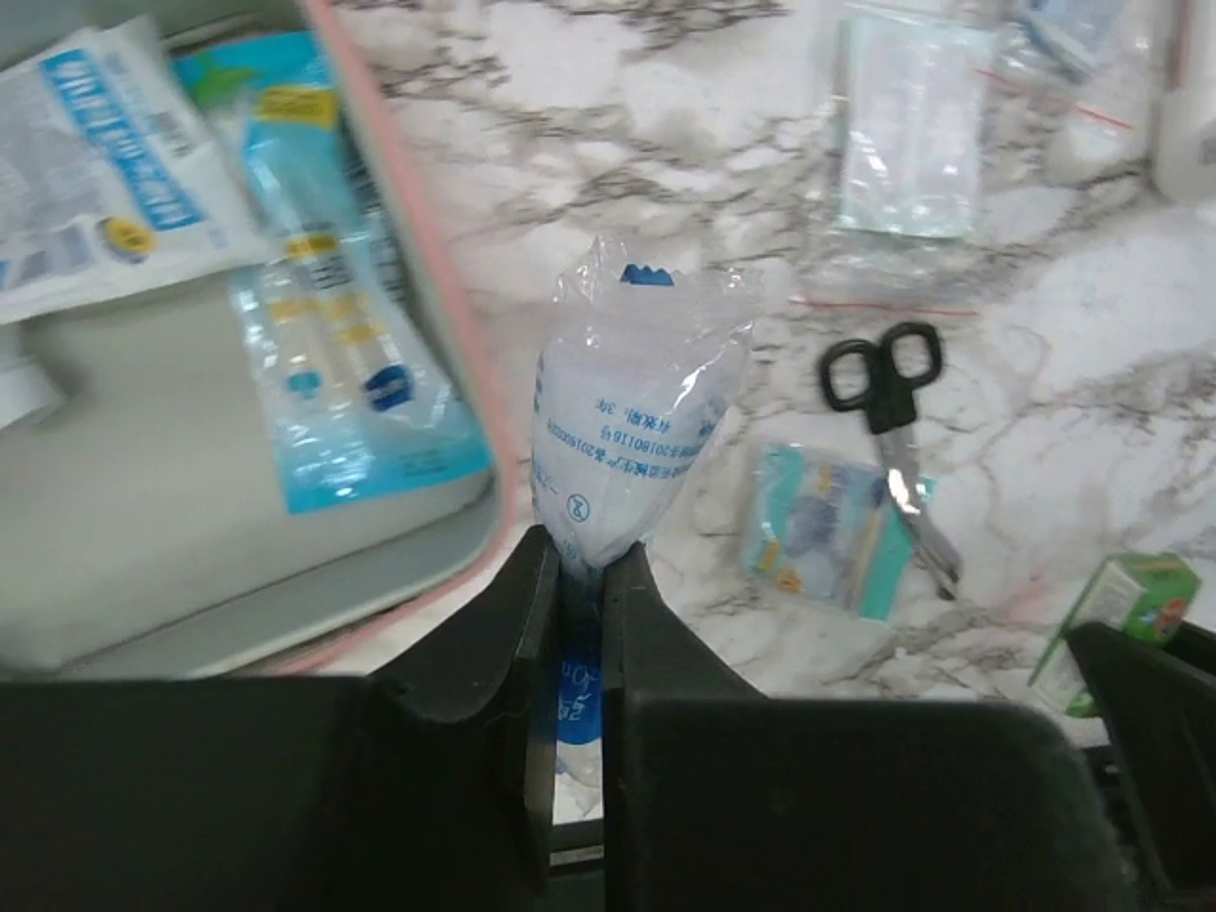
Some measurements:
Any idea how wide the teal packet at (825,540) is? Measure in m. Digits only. 0.067
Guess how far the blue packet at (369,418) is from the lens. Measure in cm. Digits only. 29.1
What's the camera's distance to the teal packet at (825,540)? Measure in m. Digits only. 0.351
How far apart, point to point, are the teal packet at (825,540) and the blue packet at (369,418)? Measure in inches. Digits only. 8.3
